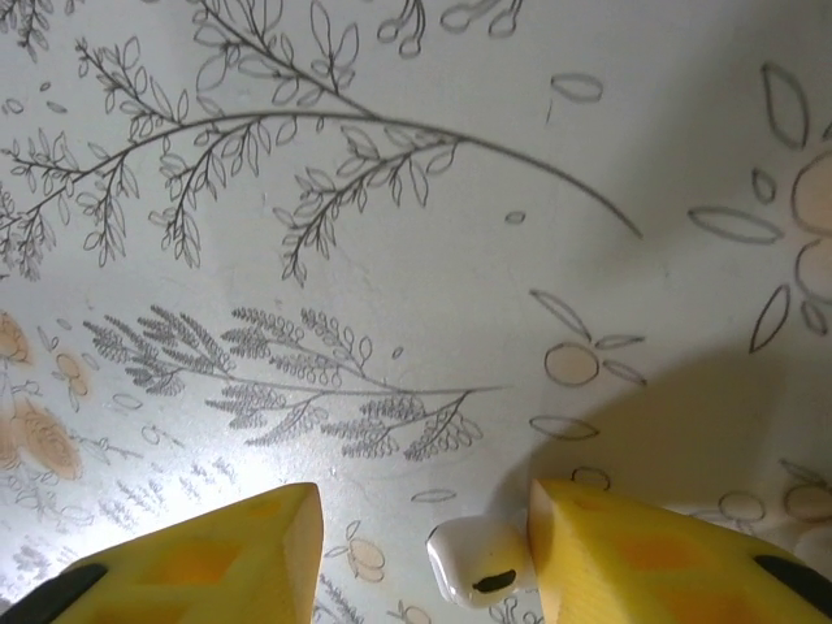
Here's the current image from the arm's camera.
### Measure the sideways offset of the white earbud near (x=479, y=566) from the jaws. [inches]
Taken left-right from the claw, the white earbud near (x=479, y=566) is located 0.4 in to the right.

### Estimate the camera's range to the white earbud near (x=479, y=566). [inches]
Along the camera's viewing axis, the white earbud near (x=479, y=566) is 3.6 in out.

